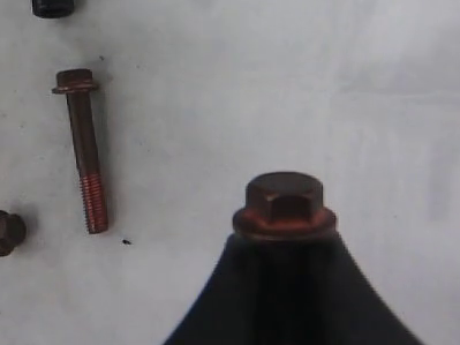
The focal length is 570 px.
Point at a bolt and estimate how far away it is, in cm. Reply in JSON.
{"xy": [75, 83], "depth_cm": 24.8}
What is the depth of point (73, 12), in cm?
26.4
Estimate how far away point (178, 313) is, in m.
0.25
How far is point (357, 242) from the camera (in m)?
0.24
